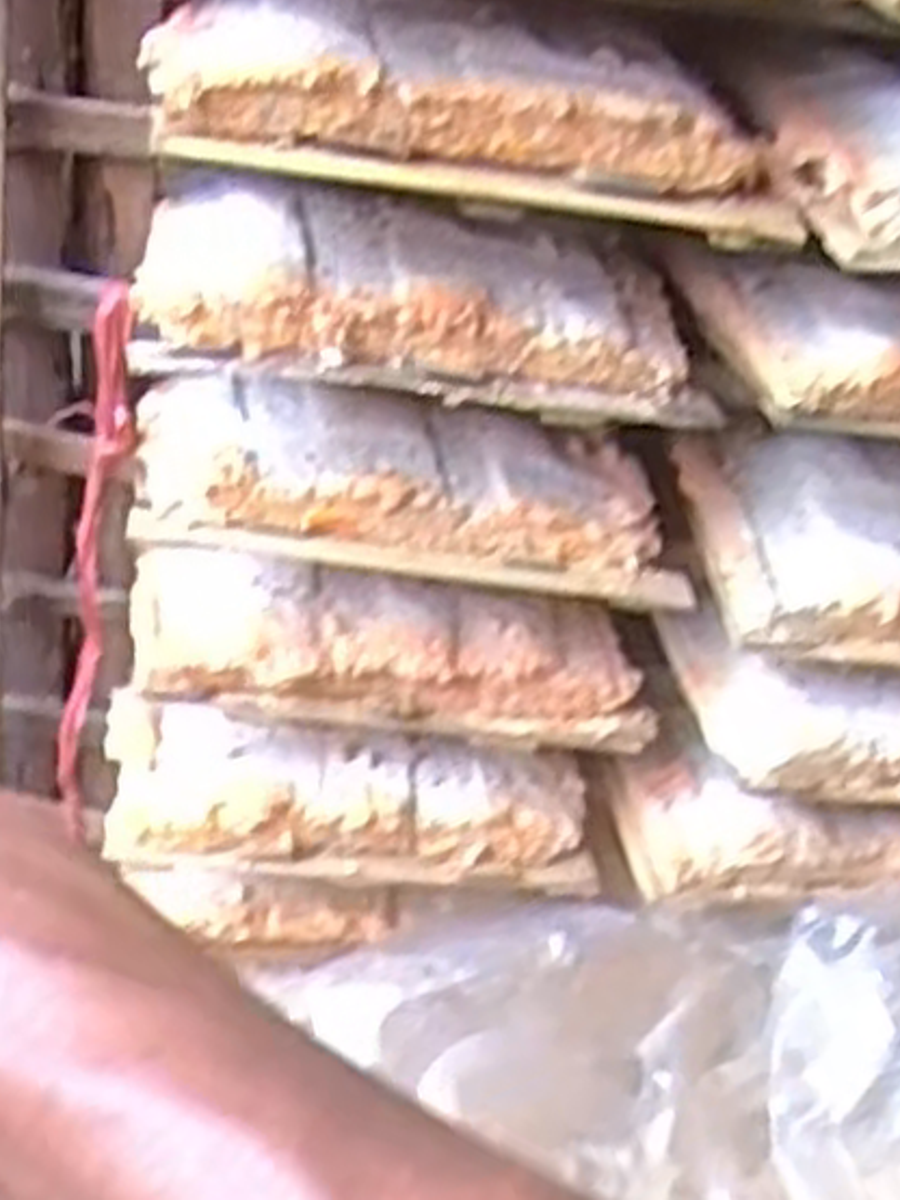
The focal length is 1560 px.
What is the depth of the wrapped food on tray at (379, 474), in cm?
66.7
